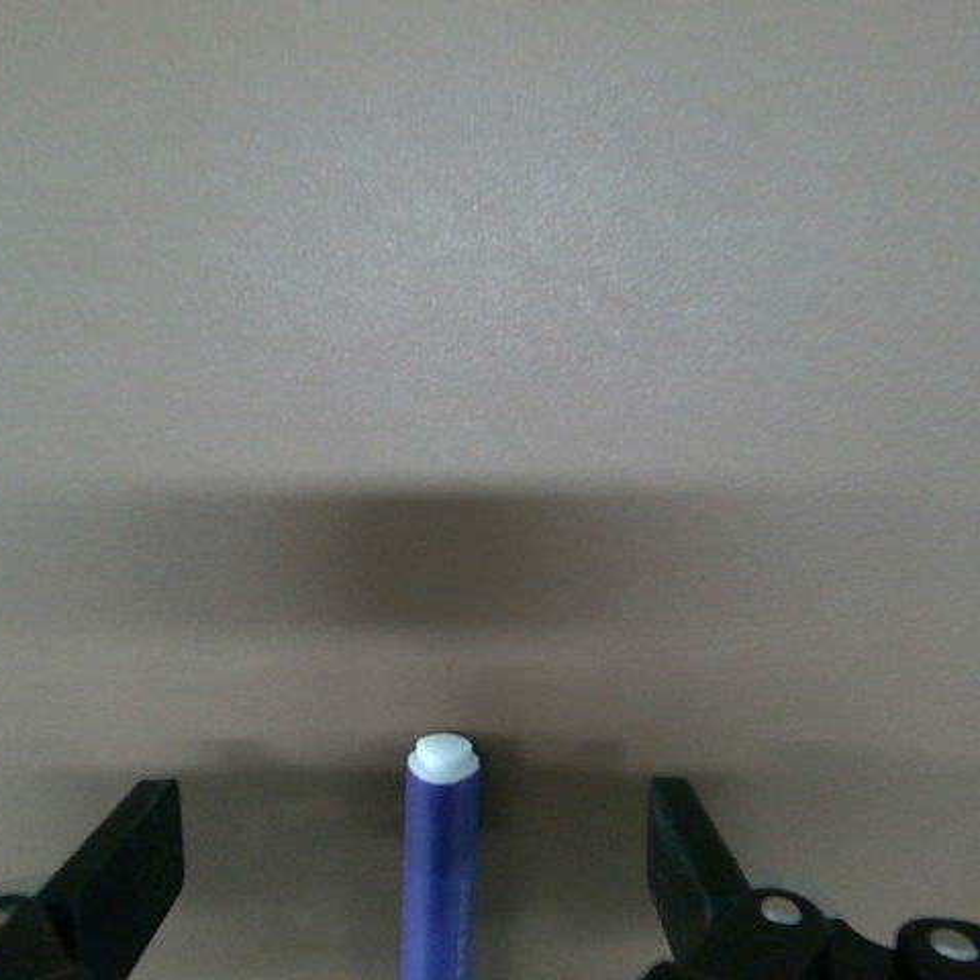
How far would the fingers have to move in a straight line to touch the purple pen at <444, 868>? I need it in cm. 1.5 centimetres.
